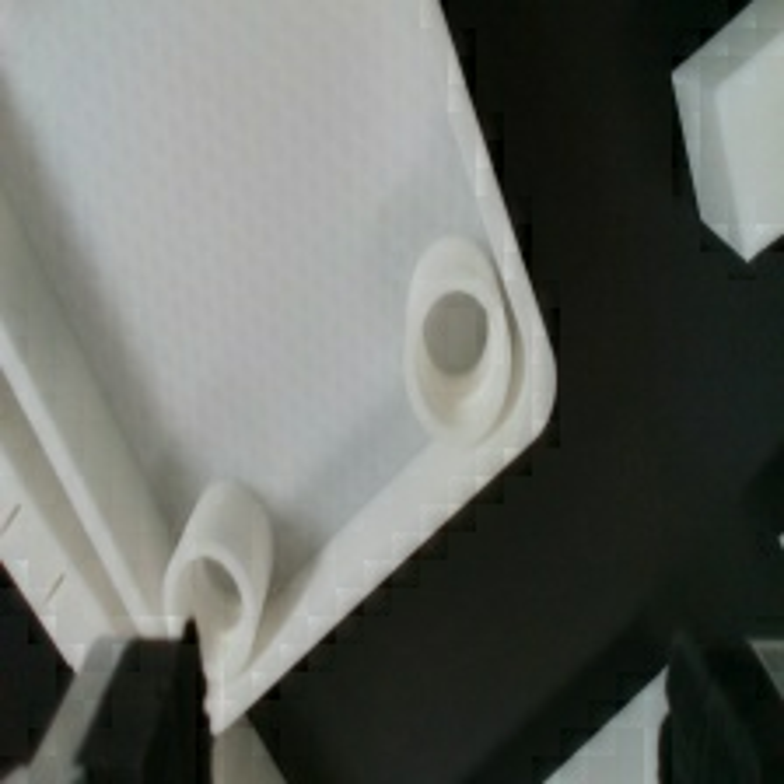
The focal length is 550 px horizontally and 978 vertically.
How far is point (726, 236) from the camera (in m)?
0.168
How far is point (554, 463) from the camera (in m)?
0.207
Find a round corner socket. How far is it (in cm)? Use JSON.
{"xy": [460, 344], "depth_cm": 19.3}
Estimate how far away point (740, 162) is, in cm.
15.4
